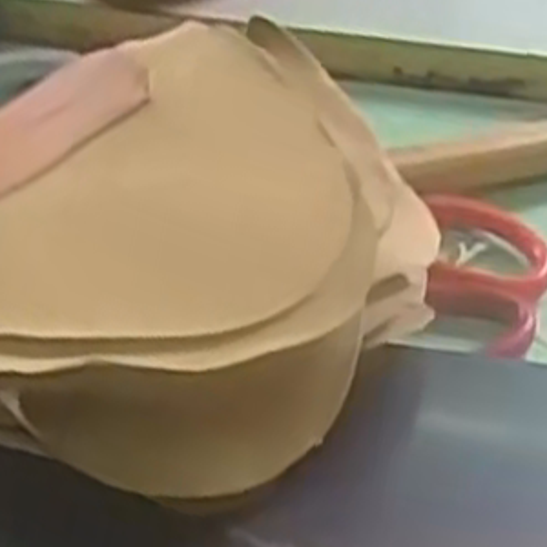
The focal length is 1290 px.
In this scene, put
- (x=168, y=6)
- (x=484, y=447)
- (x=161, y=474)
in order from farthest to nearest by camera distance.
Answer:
(x=168, y=6) → (x=484, y=447) → (x=161, y=474)

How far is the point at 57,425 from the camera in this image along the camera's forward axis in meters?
0.37

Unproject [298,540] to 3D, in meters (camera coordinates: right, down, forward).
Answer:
(0.007, 0.080, 0.386)

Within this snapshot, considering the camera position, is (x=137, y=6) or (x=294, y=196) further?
(x=137, y=6)

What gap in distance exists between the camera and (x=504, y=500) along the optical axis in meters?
0.41

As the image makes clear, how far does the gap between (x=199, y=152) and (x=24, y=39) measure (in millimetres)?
238

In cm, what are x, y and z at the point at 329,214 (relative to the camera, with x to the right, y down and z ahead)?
(1.8, -1.9, 41.8)

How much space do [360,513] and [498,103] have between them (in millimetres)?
275

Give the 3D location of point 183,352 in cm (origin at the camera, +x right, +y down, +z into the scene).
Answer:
(-2.6, 2.3, 36.9)

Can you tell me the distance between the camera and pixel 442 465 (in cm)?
41.8

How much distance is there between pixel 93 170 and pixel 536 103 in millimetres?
263

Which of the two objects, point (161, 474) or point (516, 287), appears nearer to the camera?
point (161, 474)

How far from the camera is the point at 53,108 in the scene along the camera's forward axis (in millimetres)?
464

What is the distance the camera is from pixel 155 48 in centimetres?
47.2

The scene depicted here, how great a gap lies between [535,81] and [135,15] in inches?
7.56

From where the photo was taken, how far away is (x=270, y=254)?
1.352 feet

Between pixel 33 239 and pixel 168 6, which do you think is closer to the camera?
pixel 33 239

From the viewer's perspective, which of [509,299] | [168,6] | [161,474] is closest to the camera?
[161,474]

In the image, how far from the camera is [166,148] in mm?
435

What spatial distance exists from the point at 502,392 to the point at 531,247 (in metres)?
0.10

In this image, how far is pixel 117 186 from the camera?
42.1 centimetres

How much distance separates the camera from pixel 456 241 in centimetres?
52.9
